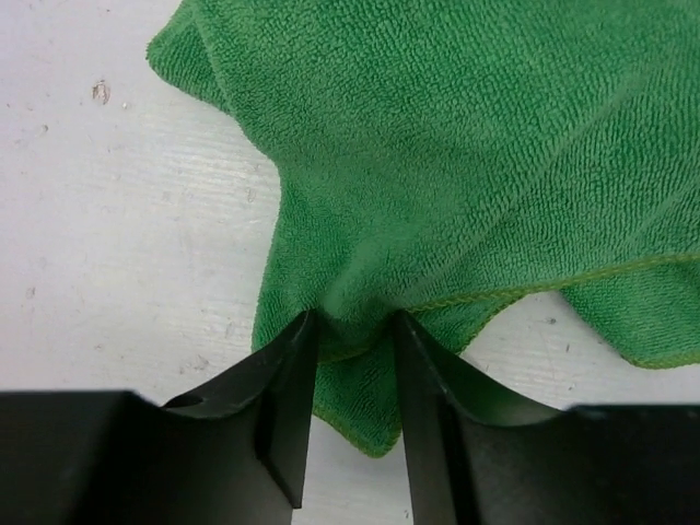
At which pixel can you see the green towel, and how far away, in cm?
(459, 143), 10.0 cm

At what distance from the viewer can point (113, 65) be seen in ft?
0.48

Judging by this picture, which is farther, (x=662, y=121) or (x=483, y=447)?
(x=662, y=121)

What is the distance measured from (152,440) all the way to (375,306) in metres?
0.10

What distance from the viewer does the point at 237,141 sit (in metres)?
0.15

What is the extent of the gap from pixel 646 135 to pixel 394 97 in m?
0.06

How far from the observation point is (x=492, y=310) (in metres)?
0.14

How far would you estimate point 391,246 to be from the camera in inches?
4.70

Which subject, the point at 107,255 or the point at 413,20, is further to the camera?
the point at 107,255

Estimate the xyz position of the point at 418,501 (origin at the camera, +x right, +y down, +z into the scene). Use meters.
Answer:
(0.013, 0.050, 0.091)

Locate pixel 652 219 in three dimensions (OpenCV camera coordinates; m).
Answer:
(0.077, -0.013, 0.111)

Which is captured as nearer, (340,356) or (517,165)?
(517,165)

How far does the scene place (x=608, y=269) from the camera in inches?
4.80

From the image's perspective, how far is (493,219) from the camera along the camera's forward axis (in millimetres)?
110

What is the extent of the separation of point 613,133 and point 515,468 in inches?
3.53

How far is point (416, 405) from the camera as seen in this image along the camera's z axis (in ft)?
0.30

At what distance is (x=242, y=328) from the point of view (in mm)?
157

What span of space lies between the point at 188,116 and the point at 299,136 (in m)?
0.06
